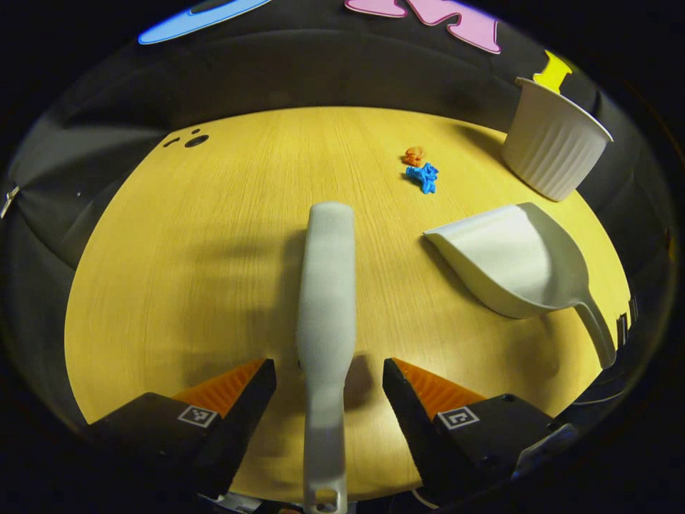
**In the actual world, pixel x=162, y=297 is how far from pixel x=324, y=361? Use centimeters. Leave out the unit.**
18.3

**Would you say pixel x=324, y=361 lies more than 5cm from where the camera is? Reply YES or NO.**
YES

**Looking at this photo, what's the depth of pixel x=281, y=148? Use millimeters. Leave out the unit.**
305

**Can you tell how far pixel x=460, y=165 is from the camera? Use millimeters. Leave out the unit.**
316

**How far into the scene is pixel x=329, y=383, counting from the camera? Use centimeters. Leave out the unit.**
10.4

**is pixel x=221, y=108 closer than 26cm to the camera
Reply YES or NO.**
NO

